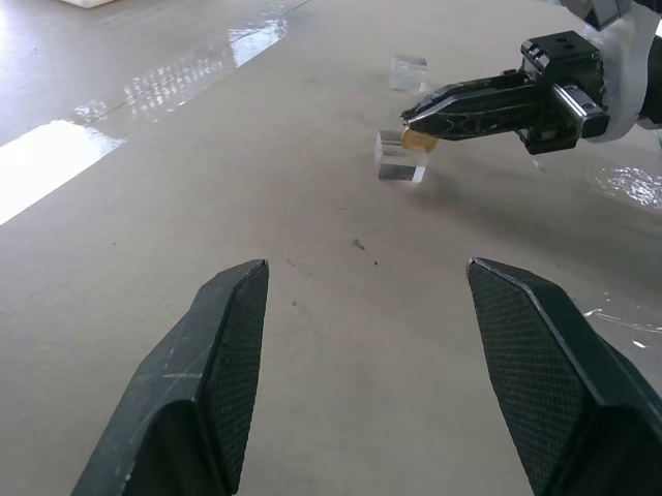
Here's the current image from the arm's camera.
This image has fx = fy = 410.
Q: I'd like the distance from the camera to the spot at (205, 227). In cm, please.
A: It's about 20cm away.
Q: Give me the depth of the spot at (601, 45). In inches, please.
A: Looks like 8in.
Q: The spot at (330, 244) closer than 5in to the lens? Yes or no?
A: No
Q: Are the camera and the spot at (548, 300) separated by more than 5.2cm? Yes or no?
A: Yes
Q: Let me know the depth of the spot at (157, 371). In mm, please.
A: Its depth is about 62mm.
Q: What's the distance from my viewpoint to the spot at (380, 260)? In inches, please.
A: The camera is 8in from the spot at (380, 260).
